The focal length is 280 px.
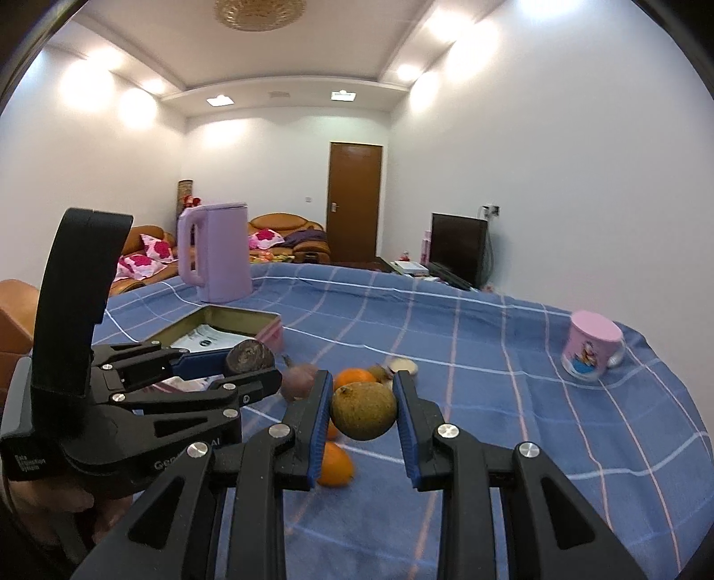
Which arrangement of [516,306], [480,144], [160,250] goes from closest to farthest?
1. [516,306]
2. [480,144]
3. [160,250]

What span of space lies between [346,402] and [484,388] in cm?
27.4

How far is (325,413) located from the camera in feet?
0.321

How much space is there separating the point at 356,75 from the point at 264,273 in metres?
3.691

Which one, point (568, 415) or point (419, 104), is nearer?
point (568, 415)

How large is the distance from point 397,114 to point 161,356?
4.558 meters

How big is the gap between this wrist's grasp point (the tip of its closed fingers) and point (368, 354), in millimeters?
262

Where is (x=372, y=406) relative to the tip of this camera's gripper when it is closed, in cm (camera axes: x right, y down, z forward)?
(0.4, 0.1, -3.0)

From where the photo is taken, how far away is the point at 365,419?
0.098m

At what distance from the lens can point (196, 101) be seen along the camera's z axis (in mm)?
2755

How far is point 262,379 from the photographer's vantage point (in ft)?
0.533

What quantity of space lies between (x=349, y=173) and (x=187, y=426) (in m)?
4.683

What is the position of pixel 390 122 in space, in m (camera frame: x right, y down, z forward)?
(0.523, -3.165, 3.895)

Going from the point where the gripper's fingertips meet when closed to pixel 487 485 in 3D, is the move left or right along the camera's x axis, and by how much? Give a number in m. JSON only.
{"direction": "right", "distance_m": 0.029}

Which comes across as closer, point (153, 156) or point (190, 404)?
point (190, 404)

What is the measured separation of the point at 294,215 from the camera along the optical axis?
4102 millimetres

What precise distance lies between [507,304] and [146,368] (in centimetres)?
53.5

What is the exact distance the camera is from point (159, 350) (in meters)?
0.149

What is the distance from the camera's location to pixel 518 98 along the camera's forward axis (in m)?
1.099

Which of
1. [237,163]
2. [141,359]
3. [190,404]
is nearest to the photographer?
[190,404]

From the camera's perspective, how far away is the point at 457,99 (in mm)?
1802

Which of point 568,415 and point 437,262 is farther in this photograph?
point 437,262

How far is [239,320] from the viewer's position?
406 millimetres

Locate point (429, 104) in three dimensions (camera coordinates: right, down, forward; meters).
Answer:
(0.768, -2.254, 2.369)

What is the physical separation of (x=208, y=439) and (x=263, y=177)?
15.213 ft

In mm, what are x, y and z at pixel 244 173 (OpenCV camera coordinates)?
(-1890, -2187, 3812)

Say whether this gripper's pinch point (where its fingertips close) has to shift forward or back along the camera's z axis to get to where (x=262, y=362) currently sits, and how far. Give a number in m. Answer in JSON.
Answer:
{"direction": "forward", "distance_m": 0.045}
